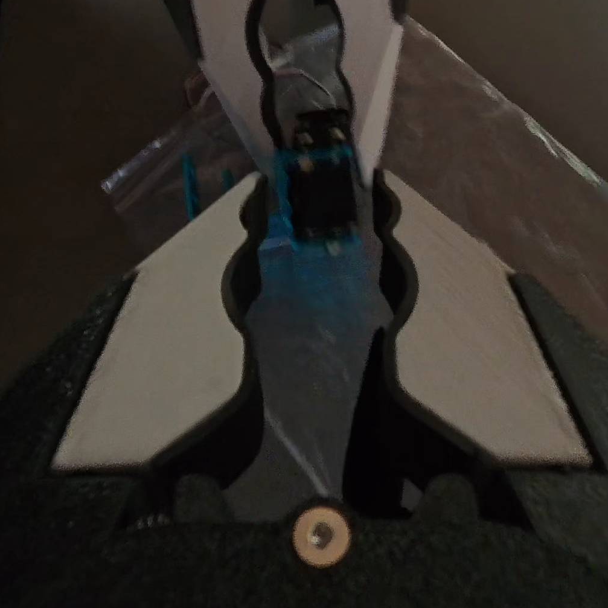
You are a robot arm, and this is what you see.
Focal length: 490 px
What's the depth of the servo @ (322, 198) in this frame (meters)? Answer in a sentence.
From where the picture was taken, the servo @ (322, 198) is about 0.163 meters away.

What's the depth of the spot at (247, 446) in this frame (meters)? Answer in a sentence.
From where the picture was taken, the spot at (247, 446) is about 0.080 meters away.

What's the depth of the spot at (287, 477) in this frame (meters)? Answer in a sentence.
From where the picture was taken, the spot at (287, 477) is about 0.201 meters away.

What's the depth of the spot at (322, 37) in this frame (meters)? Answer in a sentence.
From where the picture was taken, the spot at (322, 37) is about 0.234 meters away.

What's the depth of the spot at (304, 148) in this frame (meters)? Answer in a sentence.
From where the picture was taken, the spot at (304, 148) is about 0.160 meters away.

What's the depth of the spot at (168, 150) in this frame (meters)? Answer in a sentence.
From where the picture was taken, the spot at (168, 150) is about 0.235 meters away.

